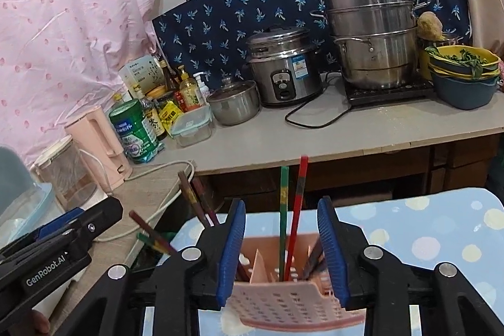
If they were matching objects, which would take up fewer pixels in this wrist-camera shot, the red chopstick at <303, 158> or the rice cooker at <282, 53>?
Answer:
The rice cooker
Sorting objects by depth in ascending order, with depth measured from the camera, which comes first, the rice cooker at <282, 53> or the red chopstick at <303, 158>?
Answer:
The red chopstick
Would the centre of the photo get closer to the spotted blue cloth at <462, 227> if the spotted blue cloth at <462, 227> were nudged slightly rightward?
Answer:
No
